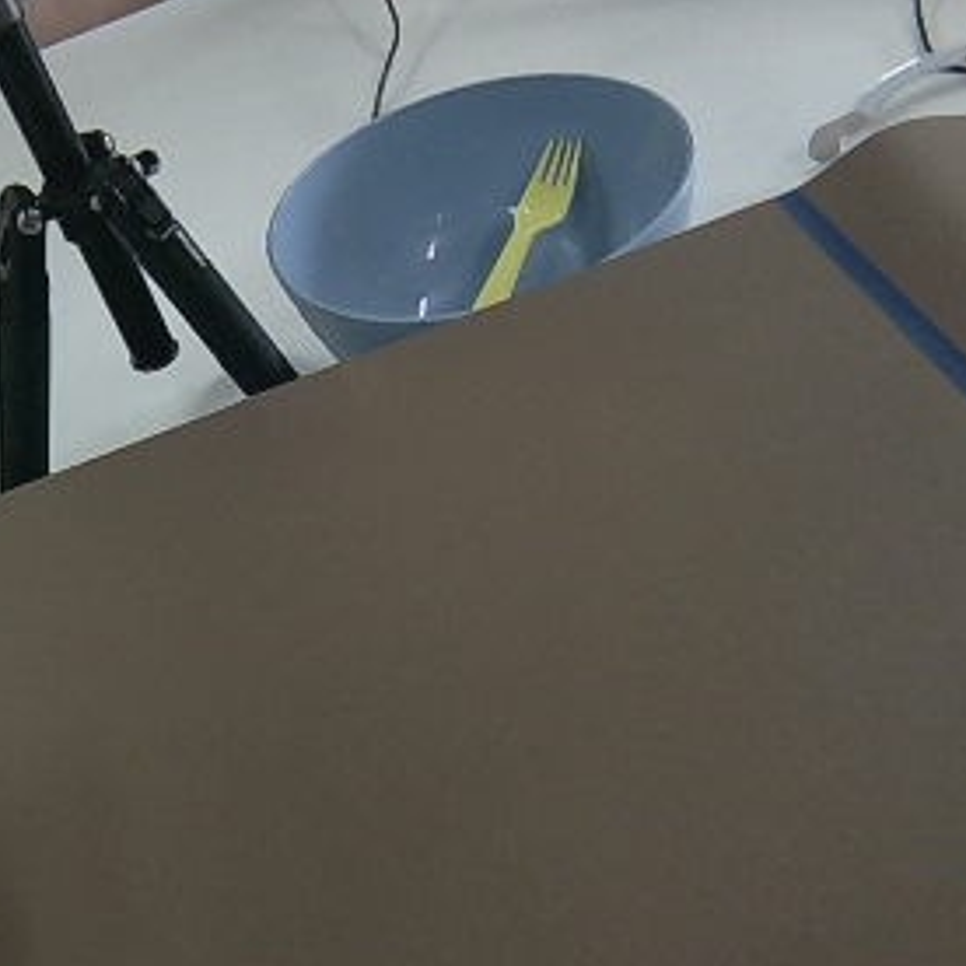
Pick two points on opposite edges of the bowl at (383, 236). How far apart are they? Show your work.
Physical size ≈ 19.4 cm
Opposite edges: (273, 270), (684, 120)
Size in pixels = √((684 − 273)² + (270 − 120)²) = 438 px
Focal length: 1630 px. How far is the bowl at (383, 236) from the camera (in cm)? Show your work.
Distance = focal length × physical size ÷ size in pixels = 1630 × 19.4 ÷ 438 = 72.2 cm
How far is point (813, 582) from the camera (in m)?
0.501
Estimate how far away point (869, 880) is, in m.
0.424
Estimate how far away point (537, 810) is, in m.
0.471
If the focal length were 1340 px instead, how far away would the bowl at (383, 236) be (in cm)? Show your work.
Distance = focal length × physical size ÷ size in pixels = 1340 × 19.4 ÷ 438 = 59.4 cm
